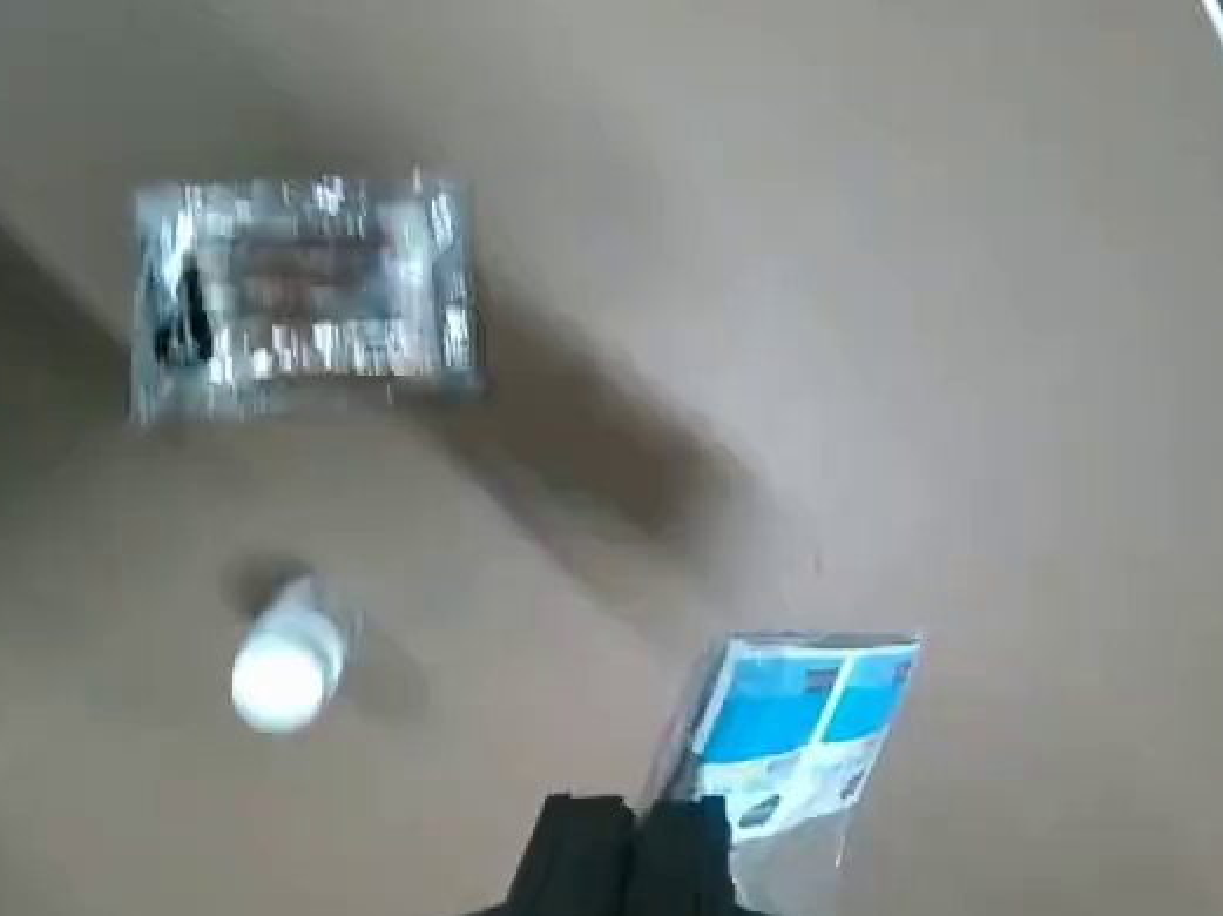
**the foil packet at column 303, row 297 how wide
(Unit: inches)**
The foil packet at column 303, row 297: about 2.5 in.

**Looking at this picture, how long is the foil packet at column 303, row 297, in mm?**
111 mm or so.

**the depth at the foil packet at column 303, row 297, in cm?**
The foil packet at column 303, row 297 sits about 30.3 cm away.

